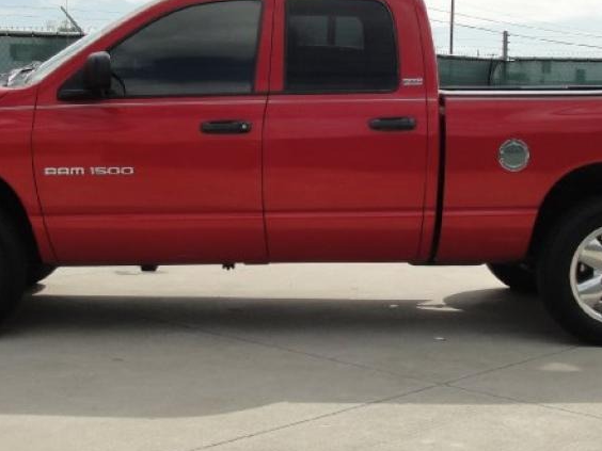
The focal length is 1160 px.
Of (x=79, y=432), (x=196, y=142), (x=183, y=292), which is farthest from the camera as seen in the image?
(x=183, y=292)

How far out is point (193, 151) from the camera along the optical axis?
20.9 feet

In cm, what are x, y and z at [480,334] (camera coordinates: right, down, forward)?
(108, 65, 698)

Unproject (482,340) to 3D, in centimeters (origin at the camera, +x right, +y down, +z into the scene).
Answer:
(107, 68, 681)

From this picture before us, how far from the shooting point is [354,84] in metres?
6.49

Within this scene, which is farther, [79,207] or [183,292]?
[183,292]

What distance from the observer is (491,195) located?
651cm

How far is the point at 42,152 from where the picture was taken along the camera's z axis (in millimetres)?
6378

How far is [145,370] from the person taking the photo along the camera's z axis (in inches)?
236

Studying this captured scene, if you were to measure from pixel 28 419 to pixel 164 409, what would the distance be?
605mm

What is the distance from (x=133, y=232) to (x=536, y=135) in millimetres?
2316

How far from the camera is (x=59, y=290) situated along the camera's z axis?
324 inches

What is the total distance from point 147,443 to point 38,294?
348 centimetres

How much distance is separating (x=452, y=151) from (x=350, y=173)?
58 centimetres

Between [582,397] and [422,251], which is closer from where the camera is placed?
[582,397]

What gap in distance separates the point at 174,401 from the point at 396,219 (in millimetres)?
1771

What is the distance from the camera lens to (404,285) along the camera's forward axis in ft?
28.1

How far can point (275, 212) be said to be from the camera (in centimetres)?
646

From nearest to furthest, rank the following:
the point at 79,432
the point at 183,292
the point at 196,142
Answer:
the point at 79,432
the point at 196,142
the point at 183,292

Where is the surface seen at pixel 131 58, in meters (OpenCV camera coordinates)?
(-0.95, -0.95, 6.49)

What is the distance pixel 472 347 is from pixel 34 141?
2.72m

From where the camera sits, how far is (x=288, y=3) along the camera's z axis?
6.55 metres
